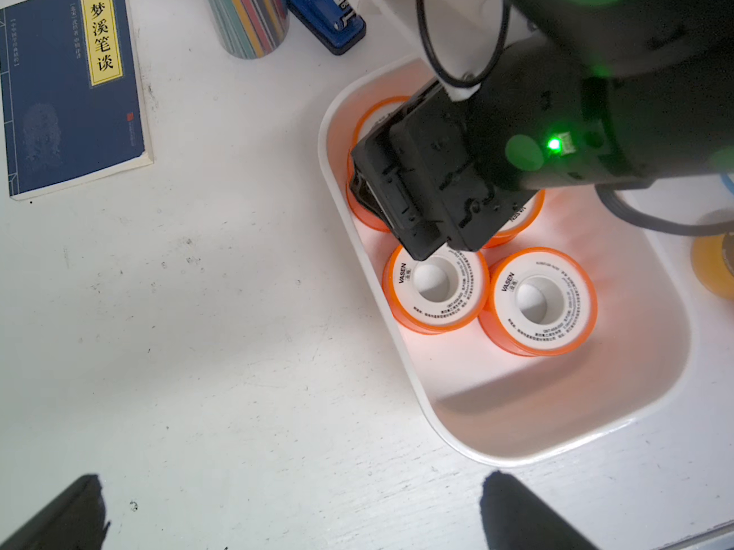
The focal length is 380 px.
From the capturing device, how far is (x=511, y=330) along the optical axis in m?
0.27

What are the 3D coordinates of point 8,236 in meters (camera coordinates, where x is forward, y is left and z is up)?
(0.283, 0.311, 0.032)

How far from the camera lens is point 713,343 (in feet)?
1.02

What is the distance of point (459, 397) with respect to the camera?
0.945 ft

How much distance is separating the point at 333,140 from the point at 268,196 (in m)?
0.08

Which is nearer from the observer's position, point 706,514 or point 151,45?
point 706,514

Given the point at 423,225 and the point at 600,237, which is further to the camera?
the point at 600,237

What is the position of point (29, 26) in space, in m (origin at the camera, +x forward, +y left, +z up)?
(0.314, 0.321, 0.223)

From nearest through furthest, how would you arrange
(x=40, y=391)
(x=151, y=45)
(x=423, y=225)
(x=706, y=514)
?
(x=423, y=225)
(x=40, y=391)
(x=706, y=514)
(x=151, y=45)

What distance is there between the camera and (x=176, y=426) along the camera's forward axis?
269mm

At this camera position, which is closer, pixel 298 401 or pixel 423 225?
pixel 423 225

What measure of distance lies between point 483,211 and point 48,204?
1.140 ft

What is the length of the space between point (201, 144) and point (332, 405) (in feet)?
0.76

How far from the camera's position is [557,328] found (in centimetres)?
27.8

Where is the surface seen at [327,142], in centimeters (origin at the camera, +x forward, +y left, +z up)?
(25.1, 2.8, 8.2)

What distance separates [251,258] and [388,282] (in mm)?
112

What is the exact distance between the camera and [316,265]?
0.983ft

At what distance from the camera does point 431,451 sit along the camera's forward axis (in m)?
0.28

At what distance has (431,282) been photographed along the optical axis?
0.30 m

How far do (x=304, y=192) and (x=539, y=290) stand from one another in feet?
0.63

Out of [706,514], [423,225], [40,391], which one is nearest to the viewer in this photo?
[423,225]

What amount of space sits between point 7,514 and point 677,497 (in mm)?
484

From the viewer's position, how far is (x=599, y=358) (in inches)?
11.63
